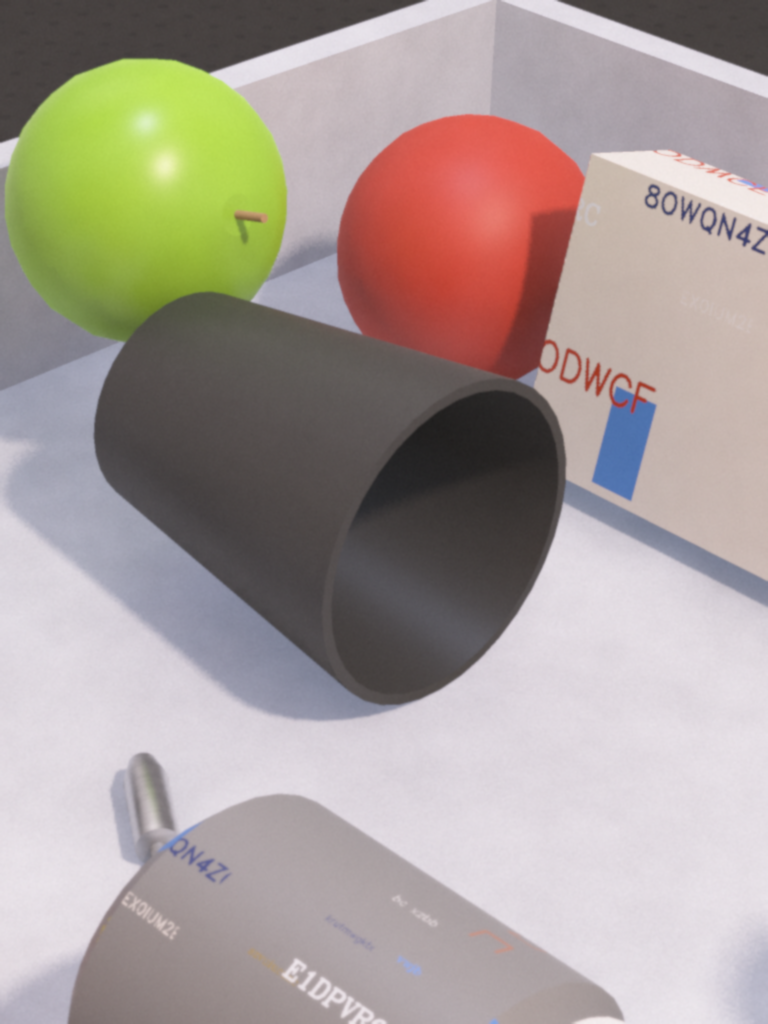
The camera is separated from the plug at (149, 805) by 58.3 centimeters.
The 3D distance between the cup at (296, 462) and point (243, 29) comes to 218.1 centimeters.
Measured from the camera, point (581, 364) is 70.7 centimeters away.
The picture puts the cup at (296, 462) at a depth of 60.1 centimeters.
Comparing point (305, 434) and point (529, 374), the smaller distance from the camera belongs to point (305, 434).
